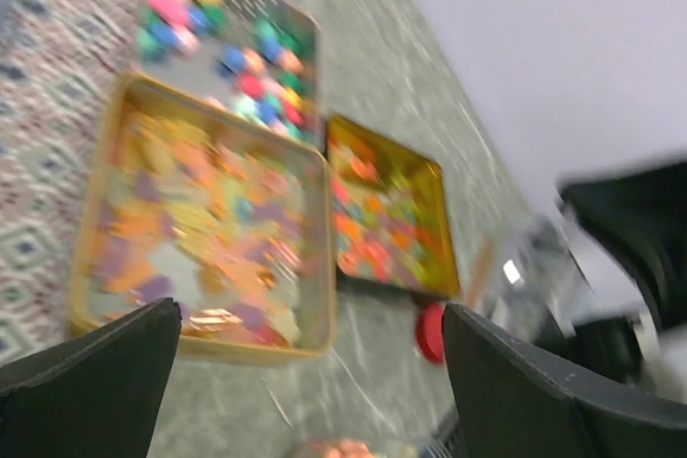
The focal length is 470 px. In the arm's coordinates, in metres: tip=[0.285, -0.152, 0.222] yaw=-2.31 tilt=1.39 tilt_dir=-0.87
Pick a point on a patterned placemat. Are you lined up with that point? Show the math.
Patterned placemat: pixel (19, 165)
Where the gripper would land, going straight down: (126, 398)
Offset right in the picture ≈ -0.099 m
Offset up in the picture ≈ 0.135 m
Picture right, in the arm's axes = (cos(yaw), sin(yaw)) = (cos(-2.31), sin(-2.31)) = (-0.674, -0.739)
Picture up, in the arm's axes = (-sin(yaw), cos(yaw)) = (0.739, -0.674)
Move = offset right × picture right + offset up × picture up = -0.099 × (-0.674, -0.739) + 0.135 × (0.739, -0.674) = (0.166, -0.018) m
Target = tip + move = (0.285, -0.152) + (0.166, -0.018) = (0.451, -0.170) m
Length of the move = √(0.166² + (-0.018)²) = 0.167 m
Lined up (within 0.02 m)? 0.167 ≥ 0.02, so no
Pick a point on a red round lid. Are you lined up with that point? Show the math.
Red round lid: pixel (431, 318)
Where the gripper would land, going straight down: (126, 398)
Offset right in the picture ≈ 0.293 m
Offset up in the picture ≈ 0.117 m
Picture right, in the arm's axes = (cos(yaw), sin(yaw)) = (cos(-2.31), sin(-2.31)) = (-0.674, -0.739)
Picture up, in the arm's axes = (-sin(yaw), cos(yaw)) = (0.739, -0.674)
Move = offset right × picture right + offset up × picture up = 0.293 × (-0.674, -0.739) + 0.117 × (0.739, -0.674) = (-0.111, -0.295) m
Target = tip + move = (0.285, -0.152) + (-0.111, -0.295) = (0.174, -0.447) m
Length of the move = √((-0.111)² + (-0.295)²) = 0.315 m
Lined up (within 0.02 m)? 0.315 ≥ 0.02, so no
